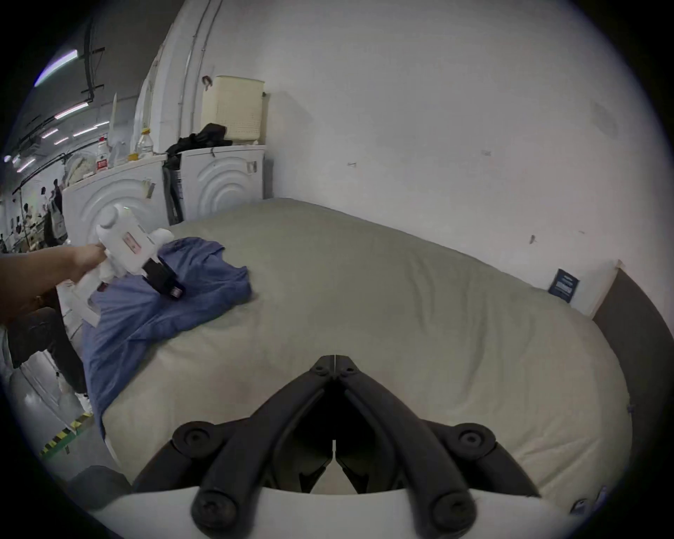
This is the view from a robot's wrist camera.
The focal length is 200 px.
<question>Depth to point <398, 289>, please. Answer in a sentence.</question>
<answer>Point <398, 289> has a depth from the camera of 47.4 cm.</answer>
<question>Depth to point <426, 226>, please. Answer in a sentence.</question>
<answer>Point <426, 226> has a depth from the camera of 88.8 cm.</answer>
<question>Depth to point <467, 118>, please. Answer in a sentence.</question>
<answer>Point <467, 118> has a depth from the camera of 57.1 cm.</answer>
